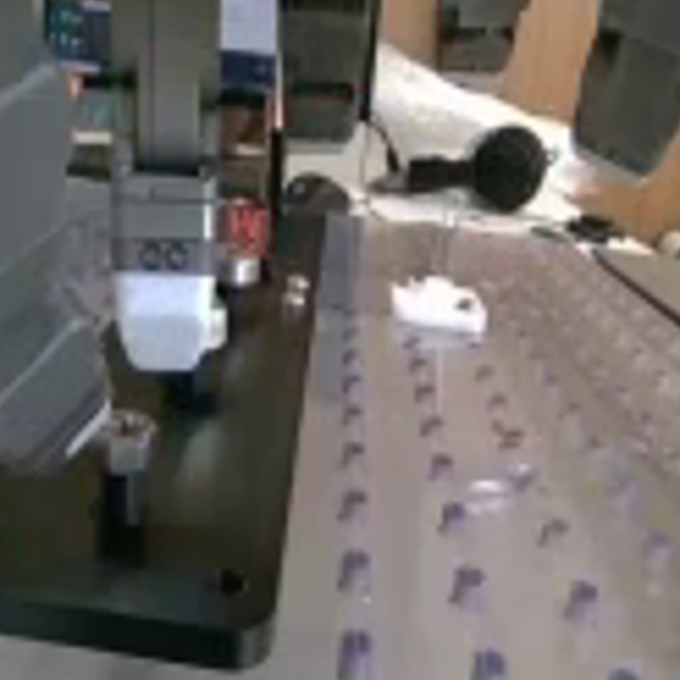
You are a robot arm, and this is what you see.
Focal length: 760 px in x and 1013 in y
For point x=367, y=395 versus point x=522, y=85, the deeper object is point x=522, y=85.
Depth-wise, of point x=284, y=328 and point x=356, y=439, the nearer is point x=356, y=439.
The distance of point x=367, y=395 from point x=605, y=616 is about eleven centimetres.
Seen from the camera, point x=284, y=550 lies at a depth of seventeen centimetres.
The image puts point x=605, y=616 at a depth of sixteen centimetres.
